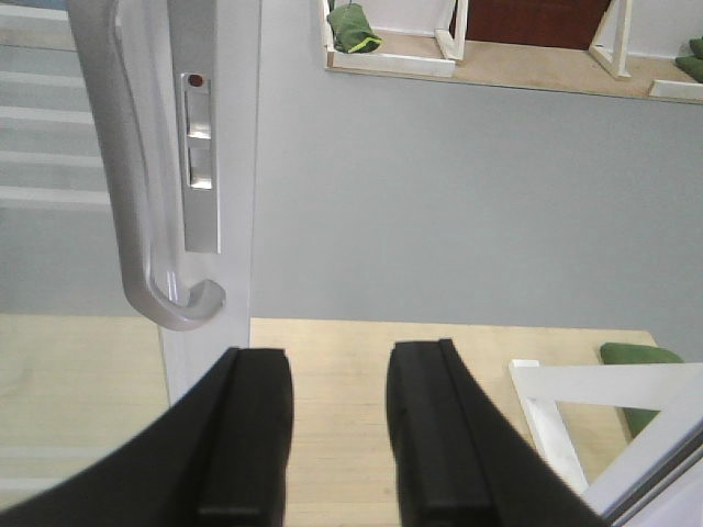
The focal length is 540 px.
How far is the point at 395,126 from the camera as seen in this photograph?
2.178m

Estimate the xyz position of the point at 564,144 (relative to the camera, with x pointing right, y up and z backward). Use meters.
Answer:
(0.915, 0.392, -2.235)

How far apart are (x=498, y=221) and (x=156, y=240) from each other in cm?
155.9

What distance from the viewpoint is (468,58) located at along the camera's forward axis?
9.014ft

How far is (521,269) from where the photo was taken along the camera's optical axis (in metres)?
1.651

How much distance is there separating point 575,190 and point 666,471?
140.6 cm

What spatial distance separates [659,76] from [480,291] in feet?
6.584

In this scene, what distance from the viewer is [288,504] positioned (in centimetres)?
102.2

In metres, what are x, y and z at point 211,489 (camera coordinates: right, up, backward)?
(-0.018, -0.034, -0.075)

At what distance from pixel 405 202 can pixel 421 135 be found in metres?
0.453

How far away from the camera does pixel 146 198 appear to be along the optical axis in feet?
1.210

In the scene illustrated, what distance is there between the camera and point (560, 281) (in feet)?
5.356

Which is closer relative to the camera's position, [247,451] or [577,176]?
[247,451]

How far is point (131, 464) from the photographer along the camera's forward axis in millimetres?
73

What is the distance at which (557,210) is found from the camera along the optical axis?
190.3 cm

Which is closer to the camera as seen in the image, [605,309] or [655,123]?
[605,309]

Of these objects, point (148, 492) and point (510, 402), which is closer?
point (148, 492)
